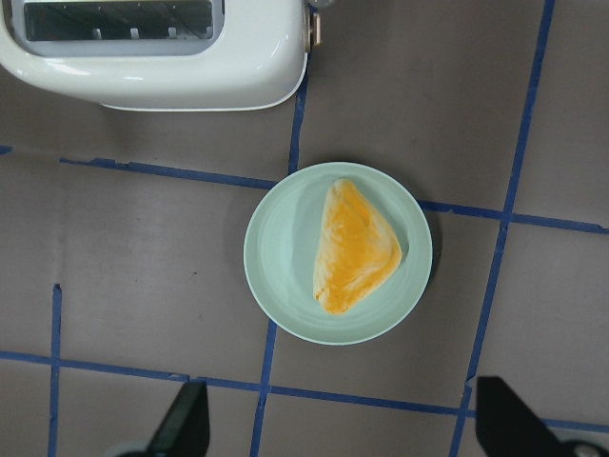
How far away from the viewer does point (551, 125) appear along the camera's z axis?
461mm

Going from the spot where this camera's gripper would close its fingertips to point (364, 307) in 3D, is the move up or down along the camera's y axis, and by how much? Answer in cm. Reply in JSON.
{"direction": "down", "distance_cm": 3.2}

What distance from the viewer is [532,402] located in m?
0.517

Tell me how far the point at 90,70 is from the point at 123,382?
0.365 metres

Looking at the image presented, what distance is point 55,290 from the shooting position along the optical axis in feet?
1.615

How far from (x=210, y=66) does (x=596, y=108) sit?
40.0cm

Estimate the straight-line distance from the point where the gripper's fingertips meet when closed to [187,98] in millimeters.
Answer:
271

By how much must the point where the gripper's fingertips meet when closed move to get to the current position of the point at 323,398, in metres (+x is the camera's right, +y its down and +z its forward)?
(0.004, 0.143, 0.357)

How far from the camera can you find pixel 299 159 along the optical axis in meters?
0.468

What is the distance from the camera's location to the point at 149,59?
29.9 cm

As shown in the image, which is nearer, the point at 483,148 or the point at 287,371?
the point at 483,148

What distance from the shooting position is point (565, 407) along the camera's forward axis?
1.699 ft

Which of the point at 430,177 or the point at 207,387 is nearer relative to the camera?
the point at 430,177

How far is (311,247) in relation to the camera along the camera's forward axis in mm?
478

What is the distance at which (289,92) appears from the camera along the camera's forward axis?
435 mm

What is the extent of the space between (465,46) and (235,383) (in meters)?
0.446

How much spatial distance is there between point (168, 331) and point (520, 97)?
1.508 ft

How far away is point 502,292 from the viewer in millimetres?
493

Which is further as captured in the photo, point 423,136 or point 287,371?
point 287,371

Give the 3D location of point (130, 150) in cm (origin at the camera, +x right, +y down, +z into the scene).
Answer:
(-19.0, -7.9, 46.6)

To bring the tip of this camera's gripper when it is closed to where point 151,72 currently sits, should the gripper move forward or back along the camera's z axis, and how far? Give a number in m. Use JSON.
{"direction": "forward", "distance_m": 0.141}

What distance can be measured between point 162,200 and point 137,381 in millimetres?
216

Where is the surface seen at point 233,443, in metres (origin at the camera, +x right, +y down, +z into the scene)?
(-0.092, 0.261, 0.527)

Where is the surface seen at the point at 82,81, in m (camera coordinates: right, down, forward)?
(-0.158, -0.100, 0.305)

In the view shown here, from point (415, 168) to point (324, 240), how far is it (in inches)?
4.97
